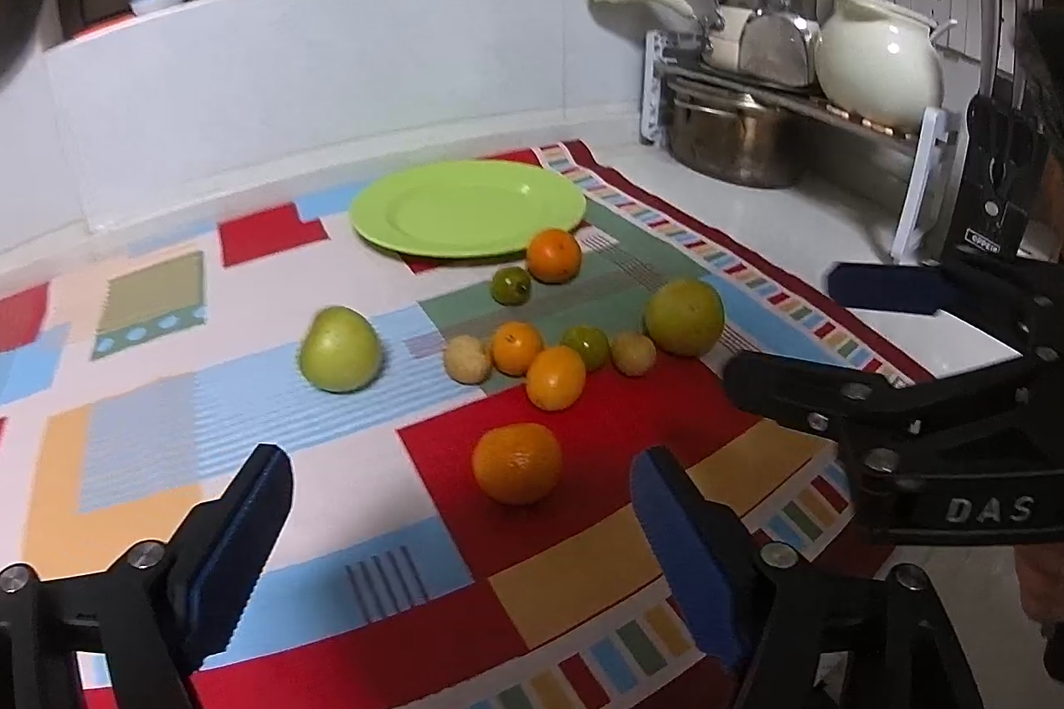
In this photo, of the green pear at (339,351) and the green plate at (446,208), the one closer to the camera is the green pear.
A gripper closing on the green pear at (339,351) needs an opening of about 5 cm.
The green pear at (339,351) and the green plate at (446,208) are 26 cm apart.
